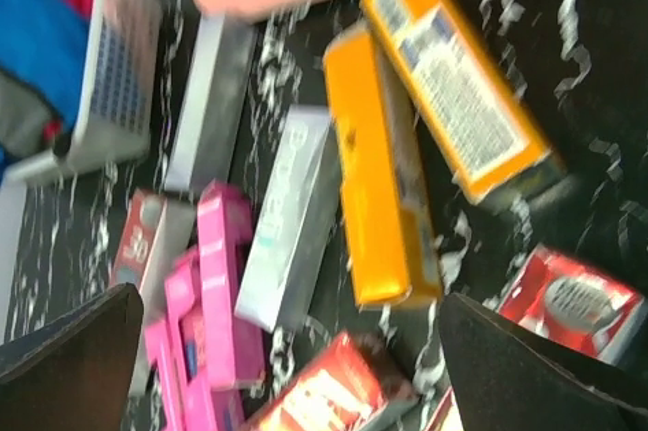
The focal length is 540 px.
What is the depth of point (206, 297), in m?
0.45
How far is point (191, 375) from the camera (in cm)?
45.9
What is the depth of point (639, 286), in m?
0.29
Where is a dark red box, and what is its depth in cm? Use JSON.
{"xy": [350, 392], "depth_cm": 34.3}
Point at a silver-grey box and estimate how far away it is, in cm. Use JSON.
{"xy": [299, 212], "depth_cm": 40.3}
